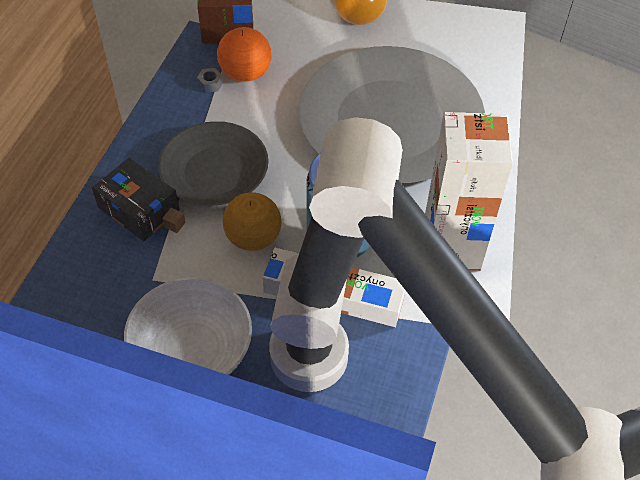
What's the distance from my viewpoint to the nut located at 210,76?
1.30 metres.
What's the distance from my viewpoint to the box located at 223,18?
1.31 metres.
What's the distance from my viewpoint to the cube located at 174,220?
1.13 metres.
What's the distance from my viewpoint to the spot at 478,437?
1.75 metres.
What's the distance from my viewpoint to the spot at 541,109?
2.27 metres.
